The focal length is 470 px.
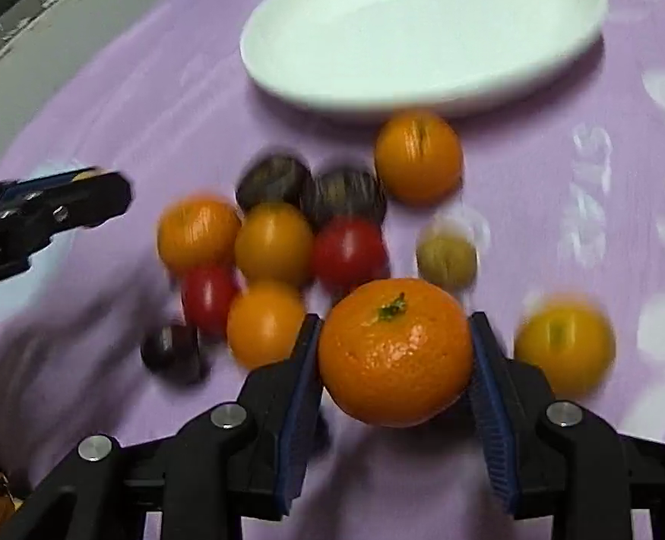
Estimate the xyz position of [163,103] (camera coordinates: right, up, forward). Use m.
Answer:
(-0.140, 0.128, 0.342)

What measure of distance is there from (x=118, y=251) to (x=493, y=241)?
20.9cm

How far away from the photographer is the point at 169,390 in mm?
196

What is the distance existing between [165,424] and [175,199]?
13.8 centimetres

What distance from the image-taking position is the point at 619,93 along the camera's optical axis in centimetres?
21.4

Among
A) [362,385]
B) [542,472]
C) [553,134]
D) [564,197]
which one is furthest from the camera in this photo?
[553,134]

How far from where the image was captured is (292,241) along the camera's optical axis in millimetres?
189

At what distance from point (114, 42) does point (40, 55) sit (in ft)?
2.937

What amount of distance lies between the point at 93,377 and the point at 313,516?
0.131m

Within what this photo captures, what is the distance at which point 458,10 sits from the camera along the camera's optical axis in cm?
29.5

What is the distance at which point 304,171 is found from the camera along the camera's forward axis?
8.89 inches

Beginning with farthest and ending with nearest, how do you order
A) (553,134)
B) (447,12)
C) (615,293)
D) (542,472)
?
(447,12) > (553,134) > (615,293) > (542,472)

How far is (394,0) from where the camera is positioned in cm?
32.9

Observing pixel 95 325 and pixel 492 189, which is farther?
pixel 95 325

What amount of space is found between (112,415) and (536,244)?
0.673 ft

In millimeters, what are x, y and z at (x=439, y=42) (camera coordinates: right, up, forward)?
(68, 150, 277)

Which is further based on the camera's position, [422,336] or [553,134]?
[553,134]

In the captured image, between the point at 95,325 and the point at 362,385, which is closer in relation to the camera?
the point at 362,385

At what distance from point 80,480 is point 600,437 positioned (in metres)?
0.084

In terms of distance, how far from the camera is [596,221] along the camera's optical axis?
0.178 metres

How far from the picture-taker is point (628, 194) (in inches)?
7.05

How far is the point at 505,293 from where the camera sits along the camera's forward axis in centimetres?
17.6

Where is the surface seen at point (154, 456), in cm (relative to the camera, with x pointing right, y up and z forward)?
(-3.2, -3.4, 7.5)
